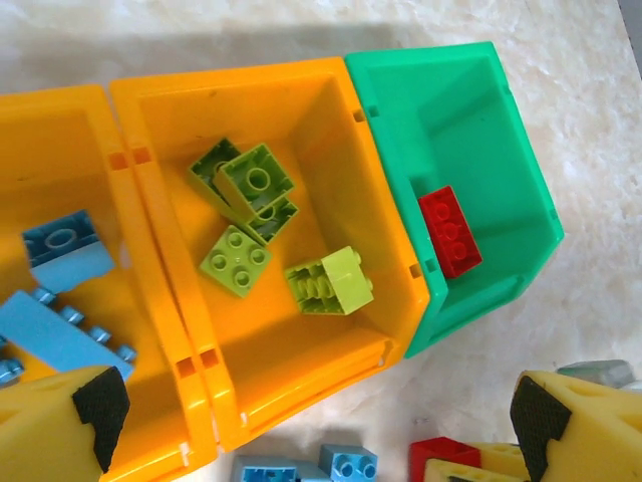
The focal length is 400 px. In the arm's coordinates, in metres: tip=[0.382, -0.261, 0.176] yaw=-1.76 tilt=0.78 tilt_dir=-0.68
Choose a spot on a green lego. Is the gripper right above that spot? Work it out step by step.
Green lego: pixel (331, 285)
Going straight down, the gripper lands at: (236, 363)
Offset right in the picture ≈ 0.053 m
Offset up in the picture ≈ 0.038 m
Picture right, in the arm's axes = (cos(yaw), sin(yaw)) = (cos(-1.76), sin(-1.76)) = (-0.188, -0.982)
Picture up, in the arm's axes = (-sin(yaw), cos(yaw)) = (0.982, -0.188)
Move = offset right × picture right + offset up × picture up = 0.053 × (-0.188, -0.982) + 0.038 × (0.982, -0.188) = (0.027, -0.059) m
Goal = tip + move = (0.382, -0.261) + (0.027, -0.059) = (0.409, -0.320) m
Length of the move = √(0.027² + (-0.059)²) = 0.065 m
Lined up (within 0.02 m)? 0.065 ≥ 0.02, so no
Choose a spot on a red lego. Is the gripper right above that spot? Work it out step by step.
Red lego: pixel (455, 246)
Going straight down, the gripper lands at: (236, 363)
Offset right in the picture ≈ 0.171 m
Offset up in the picture ≈ 0.074 m
Picture right, in the arm's axes = (cos(yaw), sin(yaw)) = (cos(-1.76), sin(-1.76)) = (-0.188, -0.982)
Picture up, in the arm's axes = (-sin(yaw), cos(yaw)) = (0.982, -0.188)
Move = offset right × picture right + offset up × picture up = 0.171 × (-0.188, -0.982) + 0.074 × (0.982, -0.188) = (0.041, -0.182) m
Goal = tip + move = (0.382, -0.261) + (0.041, -0.182) = (0.423, -0.443) m
Length of the move = √(0.041² + (-0.182)²) = 0.187 m
Lined up (within 0.02 m)? 0.187 ≥ 0.02, so no
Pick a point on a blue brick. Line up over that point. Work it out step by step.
Blue brick: pixel (65, 250)
Going straight down, the gripper lands at: (236, 363)
Offset right in the picture ≈ -0.074 m
Offset up in the picture ≈ 0.051 m
Picture right, in the arm's axes = (cos(yaw), sin(yaw)) = (cos(-1.76), sin(-1.76)) = (-0.188, -0.982)
Picture up, in the arm's axes = (-sin(yaw), cos(yaw)) = (0.982, -0.188)
Move = offset right × picture right + offset up × picture up = -0.074 × (-0.188, -0.982) + 0.051 × (0.982, -0.188) = (0.064, 0.063) m
Goal = tip + move = (0.382, -0.261) + (0.064, 0.063) = (0.446, -0.198) m
Length of the move = √(0.064² + 0.063²) = 0.090 m
Already lined up (within 0.02 m)? 0.090 ≥ 0.02, so no
